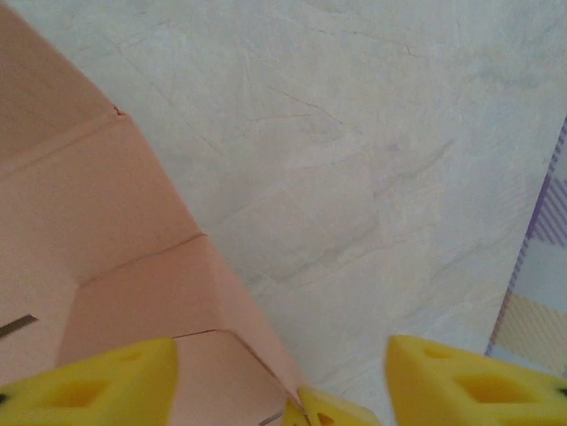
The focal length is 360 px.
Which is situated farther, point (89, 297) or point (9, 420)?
point (89, 297)

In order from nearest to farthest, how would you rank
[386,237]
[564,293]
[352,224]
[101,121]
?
[101,121] < [352,224] < [386,237] < [564,293]

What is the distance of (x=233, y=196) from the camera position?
0.591ft

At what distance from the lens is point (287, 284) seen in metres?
0.222

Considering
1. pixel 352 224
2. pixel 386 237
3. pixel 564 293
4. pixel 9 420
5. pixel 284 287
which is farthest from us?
pixel 564 293

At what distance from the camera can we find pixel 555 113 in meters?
0.402

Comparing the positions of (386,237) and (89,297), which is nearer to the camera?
(89,297)

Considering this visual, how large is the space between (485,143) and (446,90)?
9.2 cm

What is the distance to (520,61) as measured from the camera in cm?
31.9

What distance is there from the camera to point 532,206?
447 mm

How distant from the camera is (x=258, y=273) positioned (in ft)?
0.673

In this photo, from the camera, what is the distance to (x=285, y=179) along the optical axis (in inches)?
7.75

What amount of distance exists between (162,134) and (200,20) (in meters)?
0.049

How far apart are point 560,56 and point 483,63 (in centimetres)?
15.0

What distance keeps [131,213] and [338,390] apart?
241 millimetres

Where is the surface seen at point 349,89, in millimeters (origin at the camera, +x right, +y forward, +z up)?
(38, 206, 70)

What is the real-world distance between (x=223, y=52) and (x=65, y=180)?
83mm

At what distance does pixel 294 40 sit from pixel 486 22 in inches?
7.21

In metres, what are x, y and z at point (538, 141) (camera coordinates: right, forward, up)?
(0.280, 0.398, 0.079)

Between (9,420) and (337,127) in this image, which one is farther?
(337,127)

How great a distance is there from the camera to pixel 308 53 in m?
0.182

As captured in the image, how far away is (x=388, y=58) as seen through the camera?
0.218m

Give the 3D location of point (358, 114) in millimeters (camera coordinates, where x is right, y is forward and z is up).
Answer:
(45, 217, 59)
